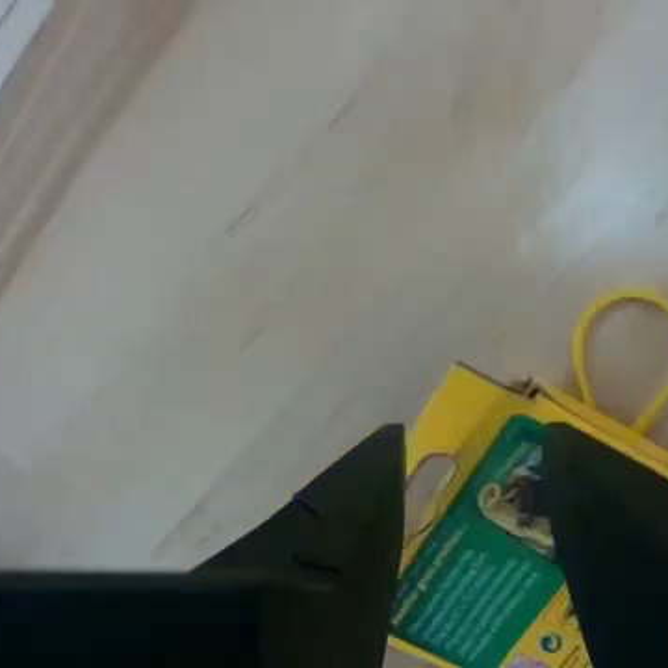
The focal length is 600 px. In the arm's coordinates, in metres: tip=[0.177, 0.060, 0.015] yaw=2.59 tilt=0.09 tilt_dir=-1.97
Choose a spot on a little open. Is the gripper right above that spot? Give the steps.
Little open: pixel (474, 451)
Spot straight below the gripper: (474, 427)
Offset right in the picture ≈ 0.000 m
Offset up in the picture ≈ -0.004 m
Picture right, in the arm's axes = (cos(yaw), sin(yaw)) = (cos(2.59), sin(2.59)) = (-0.852, 0.524)
Picture up, in the arm's axes = (-sin(yaw), cos(yaw)) = (-0.524, -0.852)
Move = offset right · picture right + offset up · picture up = 0.000 · (-0.852, 0.524) + (-0.004) · (-0.524, -0.852) = (0.002, 0.003) m
Goal = tip + move = (0.177, 0.060) + (0.002, 0.003) = (0.179, 0.063) m
Distance to move = √(0.002² + 0.003²) = 0.004 m
Lined up (within 0.02 m)? 0.004 < 0.02, so yes
